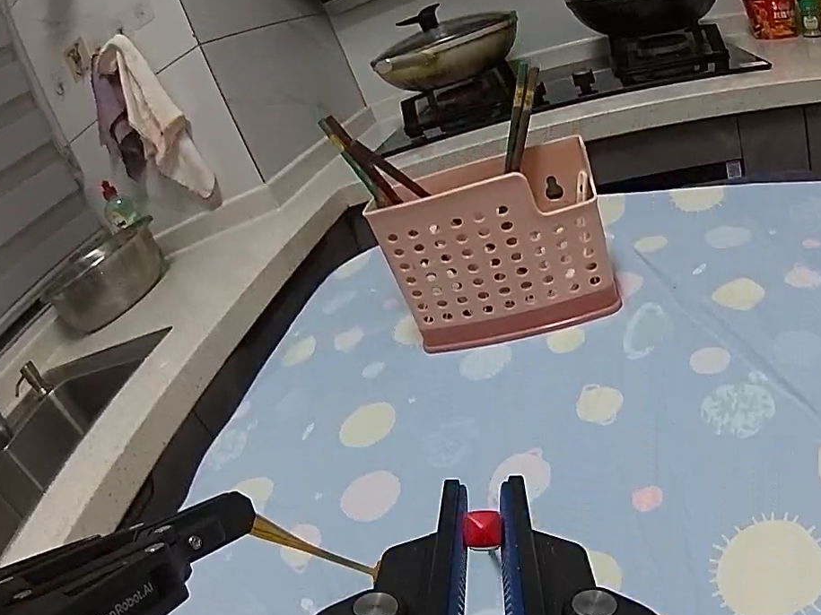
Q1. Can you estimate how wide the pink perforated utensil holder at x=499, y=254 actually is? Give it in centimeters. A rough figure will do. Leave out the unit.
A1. 18

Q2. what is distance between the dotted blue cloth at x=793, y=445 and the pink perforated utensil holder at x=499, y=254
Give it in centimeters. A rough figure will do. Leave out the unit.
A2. 27

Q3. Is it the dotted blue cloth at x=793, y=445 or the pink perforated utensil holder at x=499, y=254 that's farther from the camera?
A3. pink perforated utensil holder

